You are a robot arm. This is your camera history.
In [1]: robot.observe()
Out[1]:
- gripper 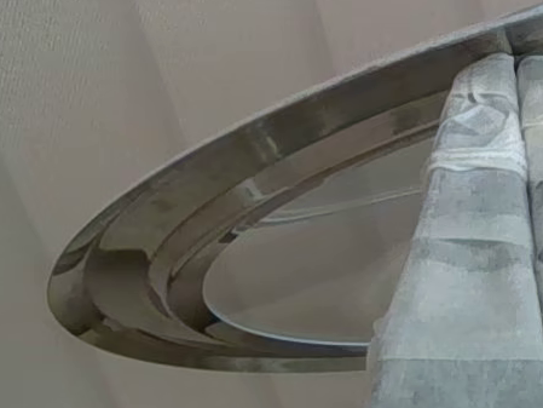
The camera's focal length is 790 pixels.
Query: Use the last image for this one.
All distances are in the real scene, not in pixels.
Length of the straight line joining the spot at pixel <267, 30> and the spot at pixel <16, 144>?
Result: 4 in
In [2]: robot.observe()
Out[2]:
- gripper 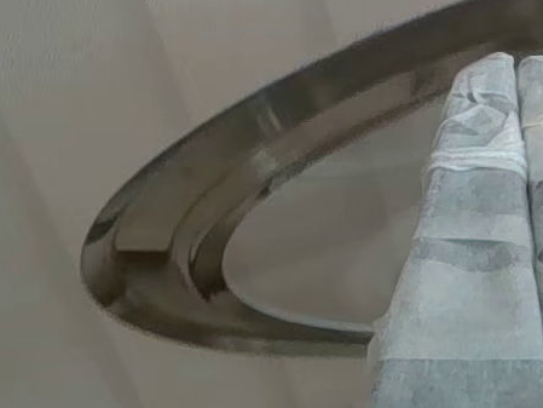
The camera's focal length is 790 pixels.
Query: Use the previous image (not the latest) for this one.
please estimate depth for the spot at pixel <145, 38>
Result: 13 in
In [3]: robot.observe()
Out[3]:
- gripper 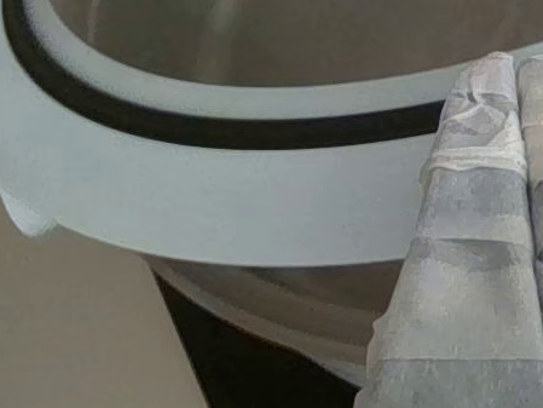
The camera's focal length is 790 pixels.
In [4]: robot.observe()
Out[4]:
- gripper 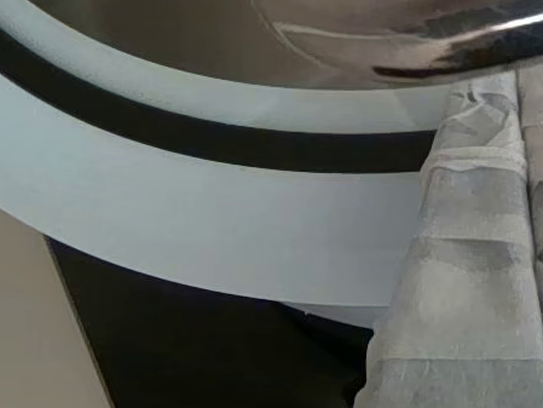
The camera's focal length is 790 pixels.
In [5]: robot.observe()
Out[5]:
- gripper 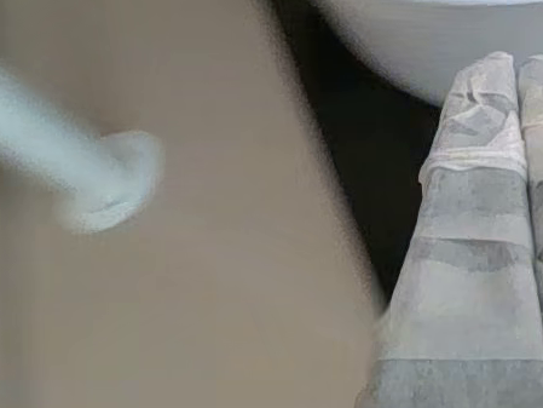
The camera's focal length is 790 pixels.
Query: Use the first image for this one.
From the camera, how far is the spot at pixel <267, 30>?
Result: 13 in
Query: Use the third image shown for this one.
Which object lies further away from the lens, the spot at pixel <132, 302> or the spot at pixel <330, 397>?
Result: the spot at pixel <132, 302>
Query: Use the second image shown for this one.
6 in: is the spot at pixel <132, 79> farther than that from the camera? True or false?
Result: true
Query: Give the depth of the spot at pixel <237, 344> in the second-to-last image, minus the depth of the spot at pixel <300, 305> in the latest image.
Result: -4 in
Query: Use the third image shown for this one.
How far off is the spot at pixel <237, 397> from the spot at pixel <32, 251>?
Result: 6 in
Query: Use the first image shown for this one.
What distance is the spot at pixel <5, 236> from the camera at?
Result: 14 in
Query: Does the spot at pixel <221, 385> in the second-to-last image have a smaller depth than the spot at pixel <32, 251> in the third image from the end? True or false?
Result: true
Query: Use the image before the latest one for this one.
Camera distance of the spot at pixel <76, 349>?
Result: 11 in
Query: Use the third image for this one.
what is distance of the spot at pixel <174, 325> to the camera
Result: 15 in
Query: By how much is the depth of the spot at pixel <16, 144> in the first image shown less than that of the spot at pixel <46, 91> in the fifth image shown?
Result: 6 in
